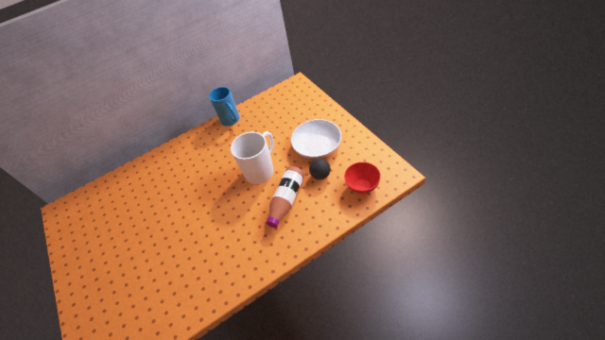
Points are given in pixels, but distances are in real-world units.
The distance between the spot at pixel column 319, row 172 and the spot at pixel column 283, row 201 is 0.12 m.
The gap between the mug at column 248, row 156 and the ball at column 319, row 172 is 0.10 m.
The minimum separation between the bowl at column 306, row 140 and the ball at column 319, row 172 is 0.01 m.
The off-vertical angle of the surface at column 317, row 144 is 90°.
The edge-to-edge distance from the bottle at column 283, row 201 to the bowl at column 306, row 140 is 0.05 m.
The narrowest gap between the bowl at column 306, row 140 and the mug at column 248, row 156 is 0.05 m.
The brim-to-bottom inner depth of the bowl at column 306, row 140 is 0.03 m.
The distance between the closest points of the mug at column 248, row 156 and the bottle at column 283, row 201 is 0.04 m.
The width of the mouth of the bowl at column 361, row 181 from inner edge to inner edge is 0.09 m.
